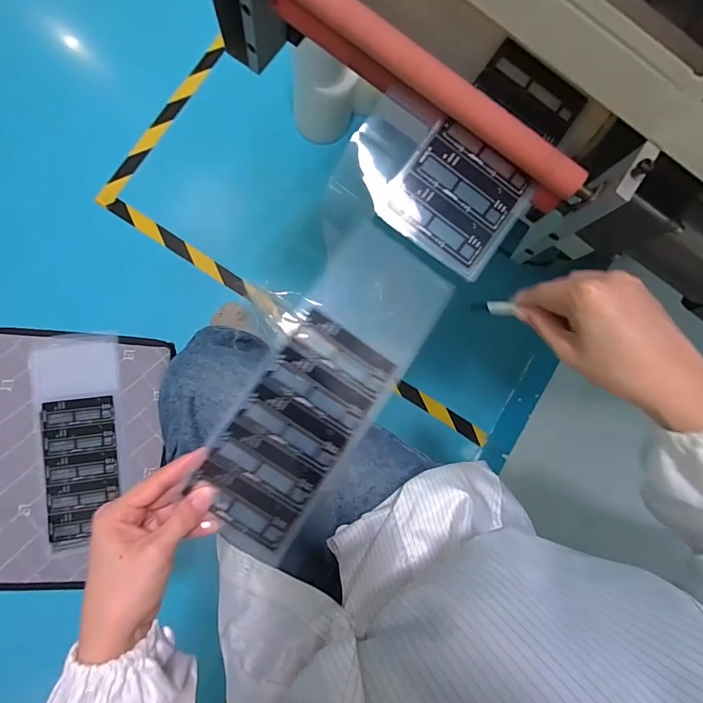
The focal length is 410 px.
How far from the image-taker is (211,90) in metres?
1.044

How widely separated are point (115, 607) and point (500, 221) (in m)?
0.402

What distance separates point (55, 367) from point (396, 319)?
0.765 m

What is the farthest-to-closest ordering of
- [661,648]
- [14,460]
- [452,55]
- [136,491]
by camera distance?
[14,460]
[452,55]
[136,491]
[661,648]

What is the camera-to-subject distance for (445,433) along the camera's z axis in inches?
41.73

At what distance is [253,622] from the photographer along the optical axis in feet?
1.429

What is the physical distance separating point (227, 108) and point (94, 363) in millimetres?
802

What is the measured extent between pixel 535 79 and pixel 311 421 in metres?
0.345

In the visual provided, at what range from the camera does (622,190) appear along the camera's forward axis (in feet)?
0.963

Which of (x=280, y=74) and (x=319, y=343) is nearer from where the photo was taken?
(x=319, y=343)

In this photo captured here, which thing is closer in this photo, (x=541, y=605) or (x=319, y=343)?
(x=541, y=605)

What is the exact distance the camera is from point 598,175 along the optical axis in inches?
13.39

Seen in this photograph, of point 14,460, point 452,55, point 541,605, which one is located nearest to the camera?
point 541,605

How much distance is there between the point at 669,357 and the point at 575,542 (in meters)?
0.526

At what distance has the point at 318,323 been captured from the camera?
0.331m

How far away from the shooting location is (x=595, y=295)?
260 millimetres

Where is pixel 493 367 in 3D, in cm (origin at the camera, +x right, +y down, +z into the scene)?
(36.0, 4.2, 104.8)

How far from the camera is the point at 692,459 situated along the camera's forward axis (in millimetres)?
251

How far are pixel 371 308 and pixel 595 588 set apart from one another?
0.916 meters

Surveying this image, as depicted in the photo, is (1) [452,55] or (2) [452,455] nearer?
(1) [452,55]

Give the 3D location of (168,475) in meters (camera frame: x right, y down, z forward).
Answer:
(-0.138, 0.094, 0.311)

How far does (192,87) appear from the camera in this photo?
104.5cm

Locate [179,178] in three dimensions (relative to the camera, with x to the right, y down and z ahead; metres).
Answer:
(-0.443, -0.445, 1.060)
